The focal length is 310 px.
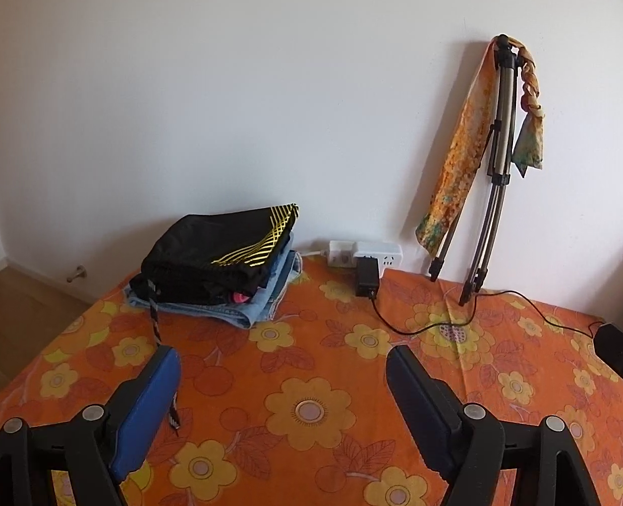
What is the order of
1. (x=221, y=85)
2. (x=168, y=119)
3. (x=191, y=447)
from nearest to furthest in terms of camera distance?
(x=191, y=447) < (x=221, y=85) < (x=168, y=119)

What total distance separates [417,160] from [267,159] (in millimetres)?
292

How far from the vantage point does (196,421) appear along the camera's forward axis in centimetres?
29.1

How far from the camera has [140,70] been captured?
545 mm

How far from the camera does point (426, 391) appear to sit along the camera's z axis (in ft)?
0.281

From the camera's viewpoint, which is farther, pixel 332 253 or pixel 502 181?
pixel 332 253

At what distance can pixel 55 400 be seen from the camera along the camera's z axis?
0.261 metres

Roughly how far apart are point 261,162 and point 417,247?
1.192ft

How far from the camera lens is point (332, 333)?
455 mm

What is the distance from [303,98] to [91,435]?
58.8 centimetres

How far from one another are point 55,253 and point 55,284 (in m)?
0.176

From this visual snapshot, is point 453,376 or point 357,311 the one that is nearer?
point 453,376

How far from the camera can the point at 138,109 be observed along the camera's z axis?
59.0 centimetres

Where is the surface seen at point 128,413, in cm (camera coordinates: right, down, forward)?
(-4.9, 4.4, 6.6)

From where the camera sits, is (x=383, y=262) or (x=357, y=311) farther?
(x=383, y=262)

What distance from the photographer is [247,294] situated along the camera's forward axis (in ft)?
1.318

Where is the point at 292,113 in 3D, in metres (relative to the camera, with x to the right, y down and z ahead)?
(-0.032, -0.267, 0.550)

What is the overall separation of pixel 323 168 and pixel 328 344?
1.095ft

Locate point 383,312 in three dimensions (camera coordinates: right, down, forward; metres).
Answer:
(0.123, 0.099, 0.512)

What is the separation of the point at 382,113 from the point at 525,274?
1.556 ft

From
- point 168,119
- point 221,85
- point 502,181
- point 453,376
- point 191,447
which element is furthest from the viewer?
point 168,119

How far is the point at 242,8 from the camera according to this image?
1.516 feet

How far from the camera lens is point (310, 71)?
507 mm
